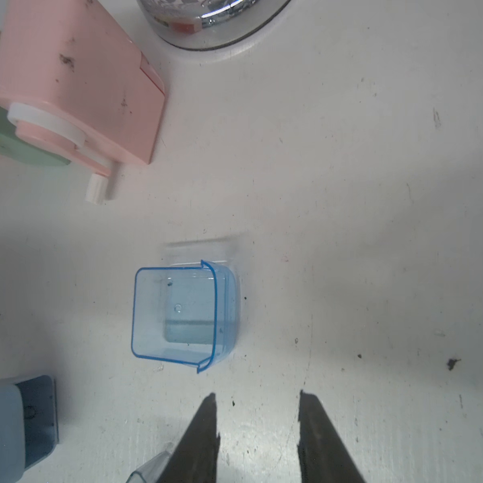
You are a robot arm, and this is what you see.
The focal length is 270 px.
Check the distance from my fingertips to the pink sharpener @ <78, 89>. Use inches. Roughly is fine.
7
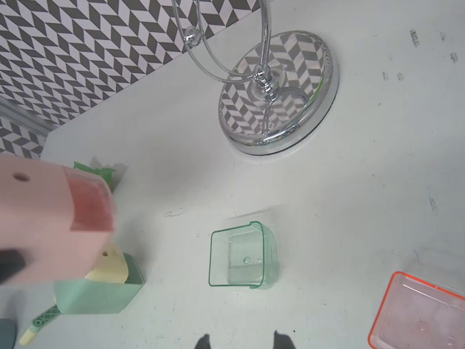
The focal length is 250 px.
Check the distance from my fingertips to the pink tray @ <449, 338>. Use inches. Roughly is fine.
6
